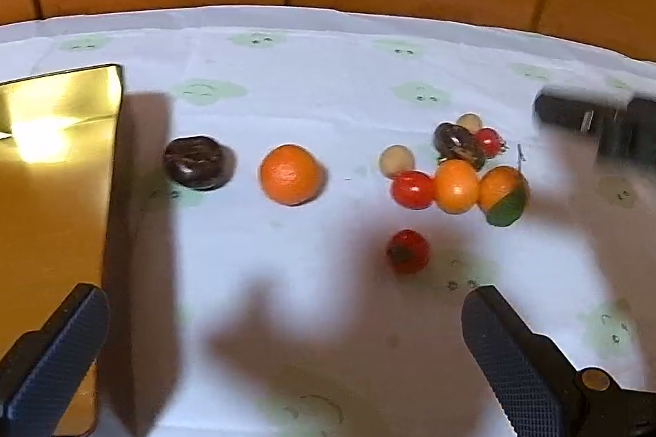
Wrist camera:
If the orange at column 289, row 174 and the lone tomato at column 407, row 251 swapped places, which one would move rightward in the picture, the lone tomato at column 407, row 251 or the orange at column 289, row 174? Return JSON. -> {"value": "the orange"}
Which way would a fan aimed from the green leaf at the orange at column 289, row 174 push the air, left or right as seen by the camera? Return JSON. -> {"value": "left"}
If the photo were mistakenly rotated 180 degrees and then flipped left-to-right, which side of centre would the green leaf be on, left or right? Return JSON. -> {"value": "right"}
To swap the dark fruit at column 198, row 164 and the lone tomato at column 407, row 251, which way should someone at the camera slide the dark fruit at column 198, row 164, left or right? Return JSON. -> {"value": "right"}
